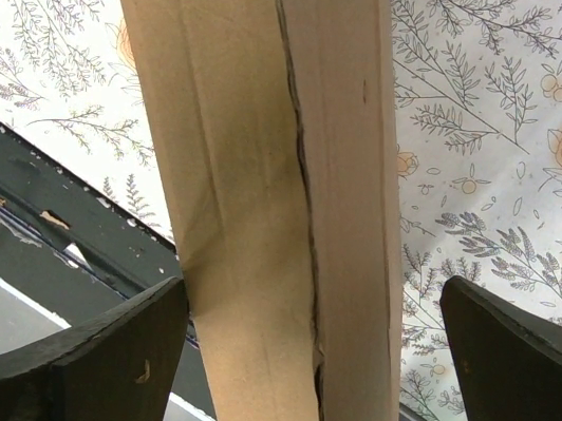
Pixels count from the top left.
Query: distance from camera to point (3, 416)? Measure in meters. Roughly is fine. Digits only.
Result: 0.06
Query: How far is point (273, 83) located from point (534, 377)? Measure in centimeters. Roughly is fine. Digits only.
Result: 8
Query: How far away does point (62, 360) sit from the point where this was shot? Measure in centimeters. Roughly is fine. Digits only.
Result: 8
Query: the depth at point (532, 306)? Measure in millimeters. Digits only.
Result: 309
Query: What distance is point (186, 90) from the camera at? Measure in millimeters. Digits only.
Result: 119
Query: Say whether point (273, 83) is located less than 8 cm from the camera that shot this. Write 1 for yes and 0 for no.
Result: 0
